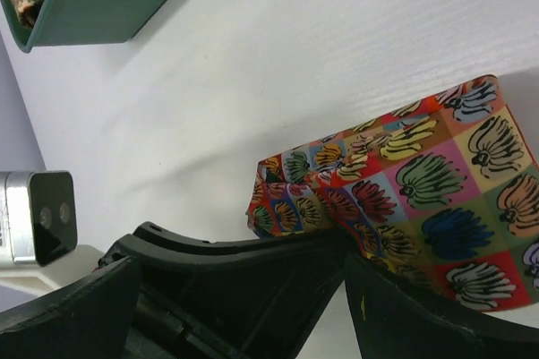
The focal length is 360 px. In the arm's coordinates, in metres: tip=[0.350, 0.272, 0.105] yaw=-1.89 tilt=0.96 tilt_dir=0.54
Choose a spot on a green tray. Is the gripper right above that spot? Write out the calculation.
Green tray: pixel (66, 21)
Going straight down, the gripper lands at: (284, 246)
Error right in the picture: about -0.173 m
Error up in the picture: about 0.120 m
Picture right, in the arm's axes = (cos(yaw), sin(yaw)) = (cos(-1.89), sin(-1.89)) = (-0.314, -0.949)
Picture up, in the arm's axes = (-sin(yaw), cos(yaw)) = (0.949, -0.314)
Move = error right * picture right + error up * picture up = -0.173 * (-0.314, -0.949) + 0.120 * (0.949, -0.314) = (0.168, 0.126) m
Goal = tip + move = (0.350, 0.272) + (0.168, 0.126) = (0.518, 0.398) m
Length of the move = sqrt(0.168^2 + 0.126^2) = 0.210 m
Lined up (within 0.02 m)? 0.210 >= 0.02, so no
